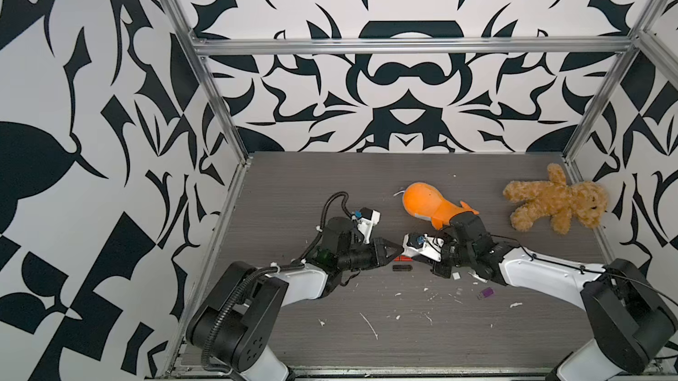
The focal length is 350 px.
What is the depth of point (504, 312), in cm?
87.8
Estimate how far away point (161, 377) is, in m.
0.83
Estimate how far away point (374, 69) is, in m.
1.02
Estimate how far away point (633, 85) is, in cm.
99.2
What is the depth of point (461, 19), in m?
0.91
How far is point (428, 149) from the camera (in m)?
1.26
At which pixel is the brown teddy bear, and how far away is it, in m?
(584, 203), 1.000 m
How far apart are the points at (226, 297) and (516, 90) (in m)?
0.98
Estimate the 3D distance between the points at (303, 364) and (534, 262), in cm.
57.0
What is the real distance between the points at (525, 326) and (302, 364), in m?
0.55
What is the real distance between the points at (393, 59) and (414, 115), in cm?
20.6
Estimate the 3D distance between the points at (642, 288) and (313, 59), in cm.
91.8
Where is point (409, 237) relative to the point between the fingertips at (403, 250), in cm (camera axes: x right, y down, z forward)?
1.1, -4.7, -10.4
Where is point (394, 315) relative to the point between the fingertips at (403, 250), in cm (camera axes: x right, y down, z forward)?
-2.3, 16.5, 0.3
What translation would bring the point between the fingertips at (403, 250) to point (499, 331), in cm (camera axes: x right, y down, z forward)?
23.7, 19.7, -2.1
